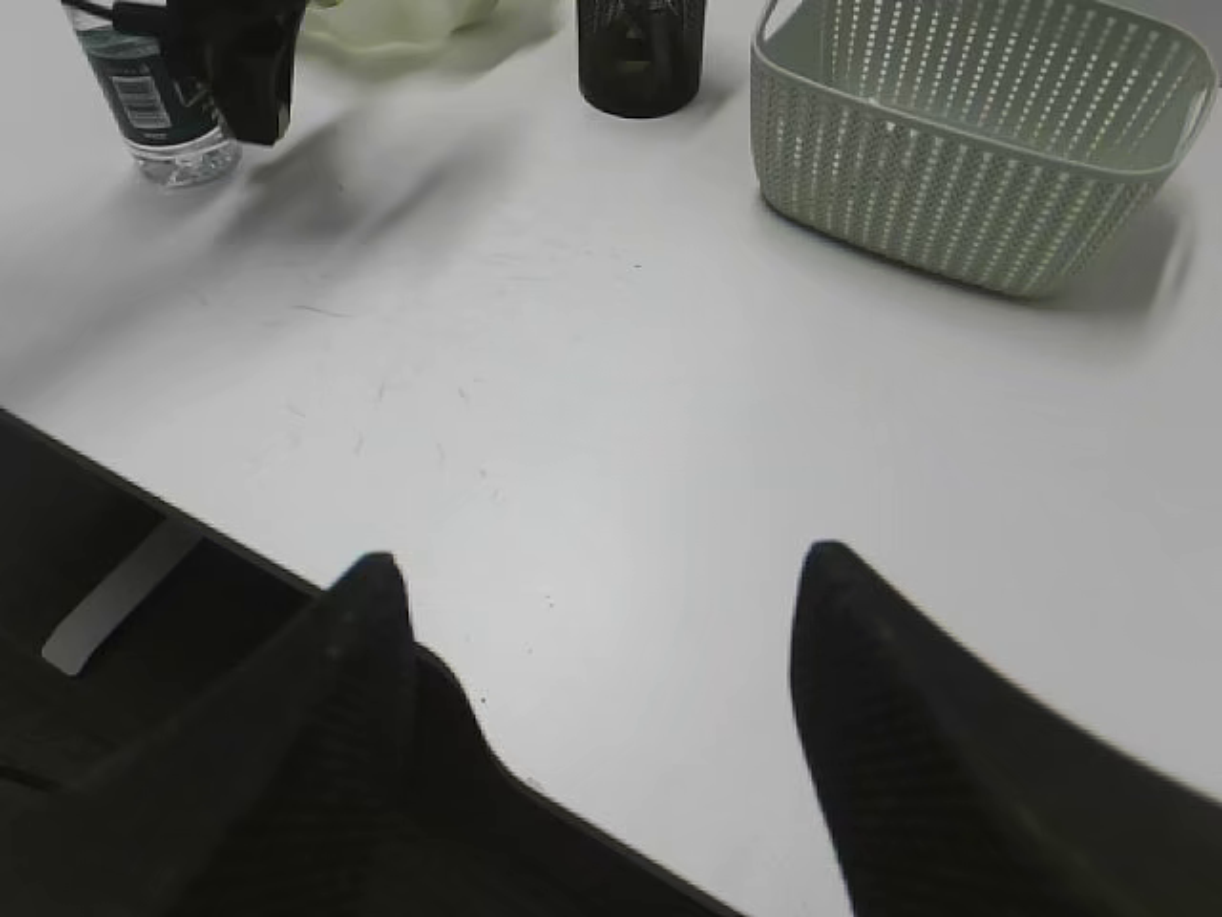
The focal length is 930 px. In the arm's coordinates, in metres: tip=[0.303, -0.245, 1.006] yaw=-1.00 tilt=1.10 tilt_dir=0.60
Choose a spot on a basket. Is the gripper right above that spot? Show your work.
Basket: pixel (974, 144)
Spot straight below the gripper: below the picture
Error right in the picture ≈ 0.160 m
Error up in the picture ≈ 0.294 m
Picture right, in the arm's axes = (cos(yaw), sin(yaw)) = (cos(-1.00), sin(-1.00)) = (0.540, -0.841)
Picture up, in the arm's axes = (-sin(yaw), cos(yaw)) = (0.841, 0.540)
Move = error right × picture right + error up × picture up = 0.160 × (0.540, -0.841) + 0.294 × (0.841, 0.540) = (0.334, 0.024) m
New position = tip + move = (0.303, -0.245) + (0.334, 0.024) = (0.637, -0.221) m
Length of the move = √(0.334² + 0.024²) = 0.335 m
Lined up (within 0.02 m)? 0.335 ≥ 0.02, so no
